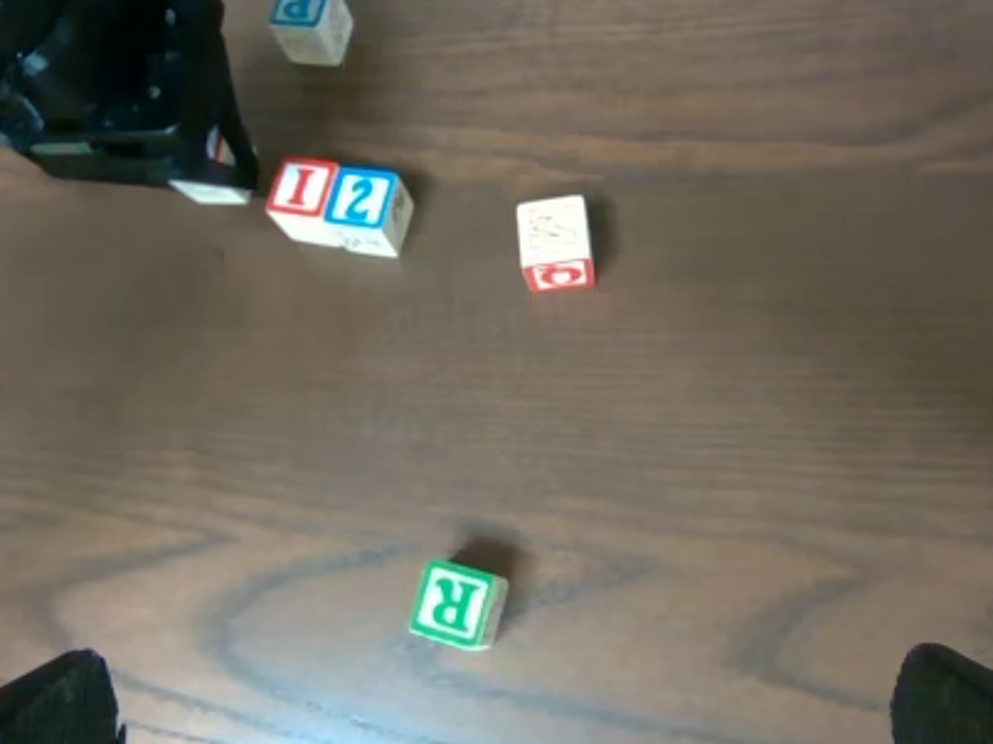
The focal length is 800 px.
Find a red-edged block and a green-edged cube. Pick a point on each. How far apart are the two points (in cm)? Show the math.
Red-edged block: pixel (306, 178), depth ≈ 37.6 cm
Green-edged cube: pixel (459, 602), depth ≈ 31.3 cm
Offset in the image plane ≈ 19.9 cm
Depth offset = 37.6 - 31.3 = 6.3 cm
Total distance = √(offset in the image plane² + depth offset²) = √(19.9² + 6.3²) = 20.9 cm
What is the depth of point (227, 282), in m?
0.407
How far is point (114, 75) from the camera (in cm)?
29.1
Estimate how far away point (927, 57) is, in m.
0.364
